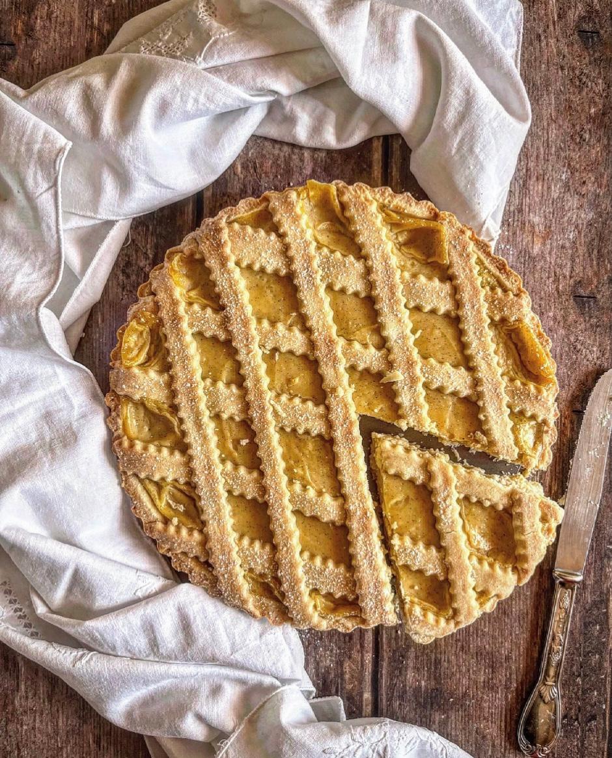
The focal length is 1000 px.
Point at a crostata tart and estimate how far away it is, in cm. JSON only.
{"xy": [300, 393], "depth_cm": 57.0}
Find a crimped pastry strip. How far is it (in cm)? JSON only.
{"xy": [337, 412], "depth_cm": 56.2}
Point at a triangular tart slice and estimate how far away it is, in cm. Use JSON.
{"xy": [456, 533], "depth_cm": 55.9}
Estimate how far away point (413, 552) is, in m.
0.562
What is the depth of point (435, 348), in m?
0.571
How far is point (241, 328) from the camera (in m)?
0.560
